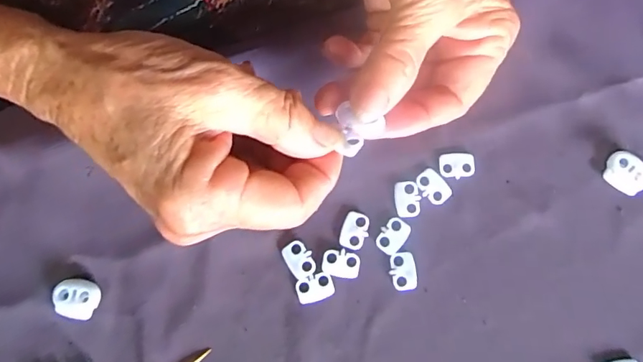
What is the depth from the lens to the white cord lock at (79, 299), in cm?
22.8
